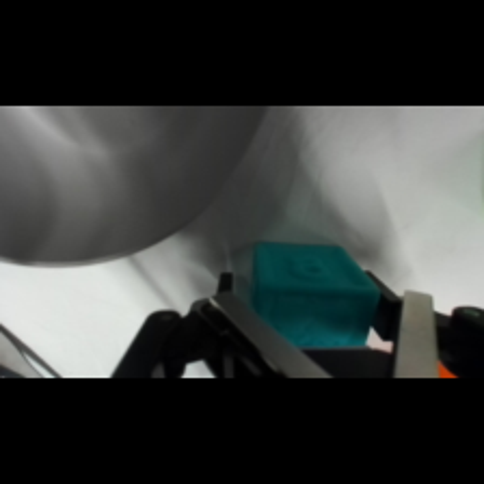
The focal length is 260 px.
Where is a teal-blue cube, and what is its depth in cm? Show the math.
Position in the image: (314, 297)
Edge pixels: (254, 293), (377, 300)
Size in pixels = √((377 − 254)² + (300 − 293)²) = 123 px
Physical size ≈ 5.5 cm
Distance from the camera = focal length × physical size ÷ size in pixels = 260 × 5.5 ÷ 123 = 11.6 cm
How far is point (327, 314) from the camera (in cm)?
11.9
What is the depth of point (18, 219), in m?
0.117
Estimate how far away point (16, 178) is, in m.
0.129
